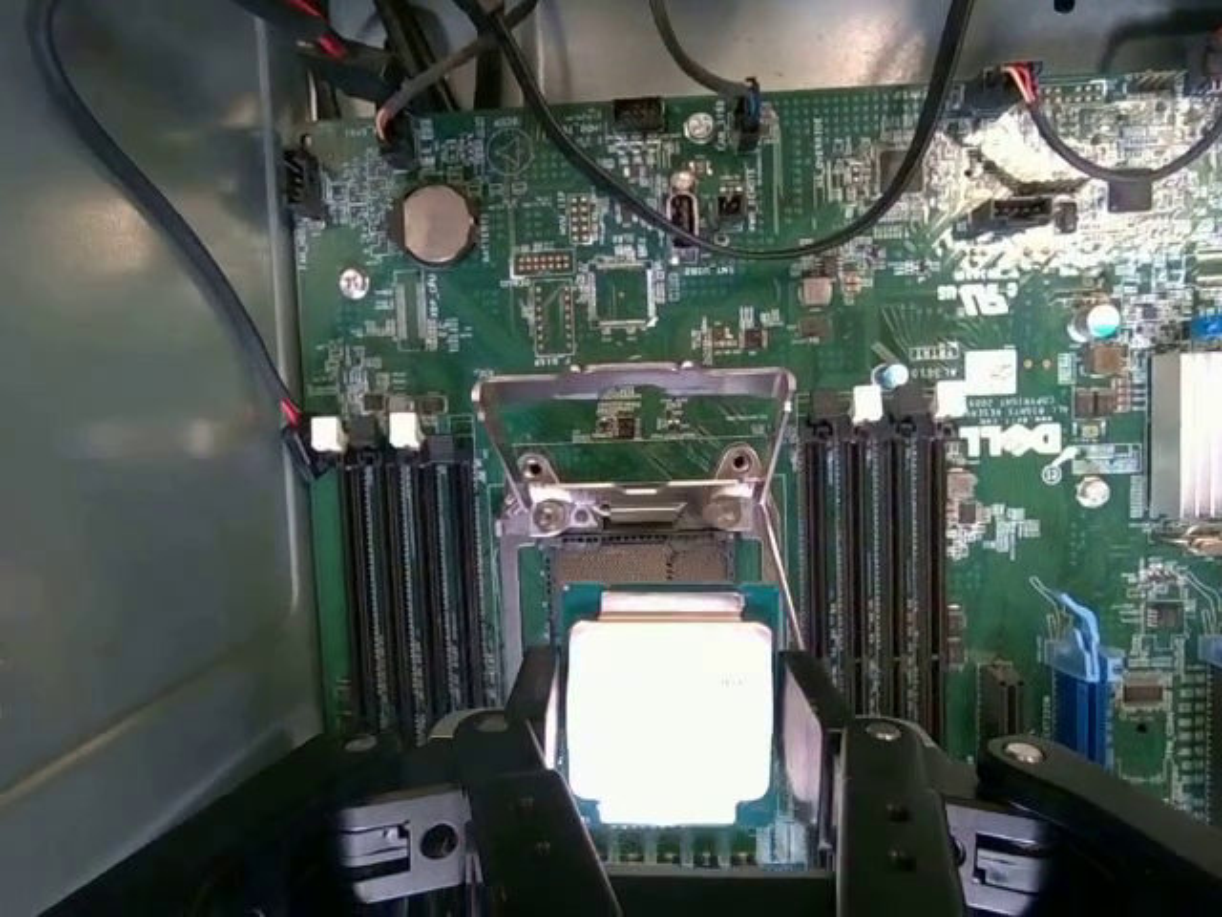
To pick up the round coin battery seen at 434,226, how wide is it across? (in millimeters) Roughly 24 millimeters.
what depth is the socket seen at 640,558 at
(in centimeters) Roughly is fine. Roughly 20 centimeters.
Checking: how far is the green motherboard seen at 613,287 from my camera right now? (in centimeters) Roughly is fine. Roughly 20 centimeters.
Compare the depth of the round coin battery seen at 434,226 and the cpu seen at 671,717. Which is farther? The round coin battery.
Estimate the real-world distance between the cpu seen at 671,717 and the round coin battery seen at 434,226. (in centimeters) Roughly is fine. Roughly 14 centimeters.
